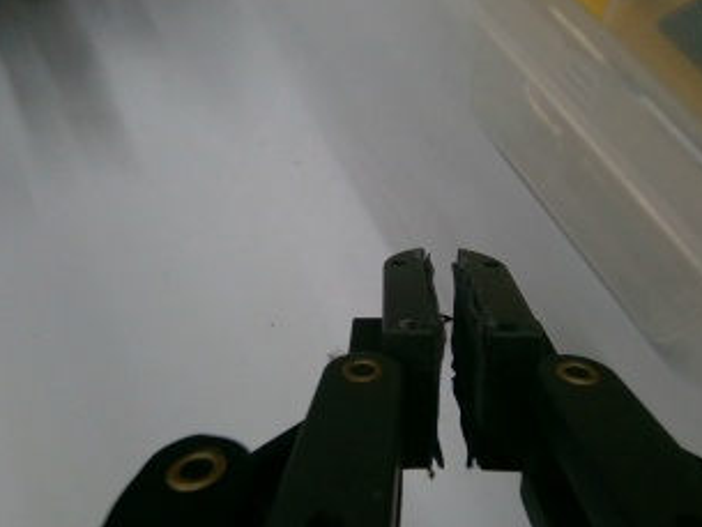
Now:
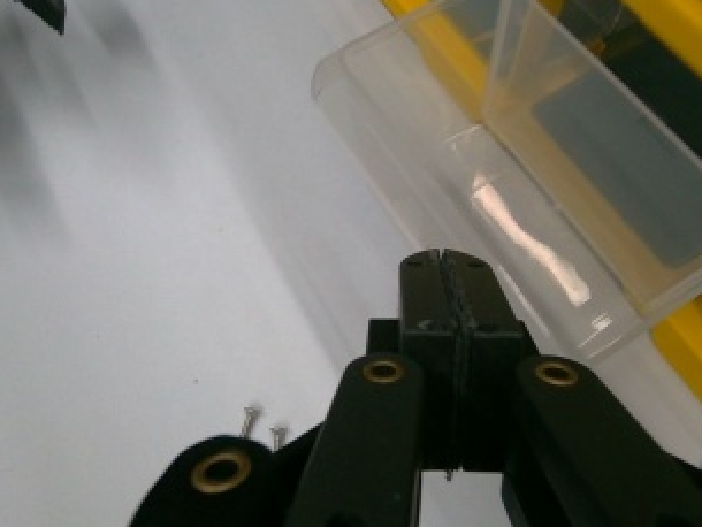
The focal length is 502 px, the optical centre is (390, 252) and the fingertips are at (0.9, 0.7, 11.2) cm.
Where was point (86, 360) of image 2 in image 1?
[153, 299]
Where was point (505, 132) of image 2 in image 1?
[627, 50]
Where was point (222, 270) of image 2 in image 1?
[299, 205]
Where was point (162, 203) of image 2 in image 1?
[233, 133]
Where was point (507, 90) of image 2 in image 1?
[631, 3]
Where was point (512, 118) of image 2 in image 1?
[635, 31]
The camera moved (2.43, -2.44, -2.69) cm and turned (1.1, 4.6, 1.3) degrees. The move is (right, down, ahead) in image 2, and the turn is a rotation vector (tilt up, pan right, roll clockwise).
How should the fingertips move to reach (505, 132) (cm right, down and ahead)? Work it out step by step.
Match in image 1: (627, 50)
Lens distortion: small
With the camera's turn undone = (627, 50) rotated by (-1.1, -4.6, -1.3) degrees = (574, 63)
Shift in x = 574 - 505 = 69 px
Pixels from centre = 574 - 390 = 184 px
Depth = (focal length × move right - pixels from centre × move ahead) / shift = (502 × 2.43 - 184 × (-2.69)) / 69 = (1219.86 - (-494.96)) / 69 = 1714.82 / 69 = 24.9 cm
Right of the camera = (x - centre x) × depth / focal length = (505 - 390) × 24.9 / 502 = 5.7 cm
Down from the camera = (y - centre y) × depth / focal length = (132 - 252) × 24.9 / 502 = -6.0 cm
From the fingertips = (right, down, depth) - fingertips = (5.7, -6.0, 24.9) - (0.9, 0.7, 11.2) = (4.8, -6.7, 13.7) cm
Would closing now pinch that exact spot? no
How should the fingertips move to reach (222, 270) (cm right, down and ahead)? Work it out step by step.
Match in image 1: (299, 205)
Lens distortion: small
With the camera's turn undone = (299, 205) rotated by (-1.1, -4.6, -1.3) degrees = (256, 217)
Shift in y = 217 - 270 = -53 px
Pixels from centre = 217 - 252 = -35 px
Depth = (focal length × move down - pixels from centre × move ahead) / shift = (502 × (-2.44) - (-35) × (-2.69)) / (-53) = (-1224.88 - 94.15) / (-53) = -1319.03 / (-53) = 24.9 cm
Right of the camera = (x - centre x) × depth / focal length = (222 - 390) × 24.9 / 502 = -8.3 cm
Down from the camera = (y - centre y) × depth / focal length = (270 - 252) × 24.9 / 502 = 0.9 cm
From the fingertips = (right, down, depth) - fingertips = (-8.3, 0.9, 24.9) - (0.9, 0.7, 11.2) = (-9.2, 0.2, 13.7) cm
Would closing now pinch that exact spot? no
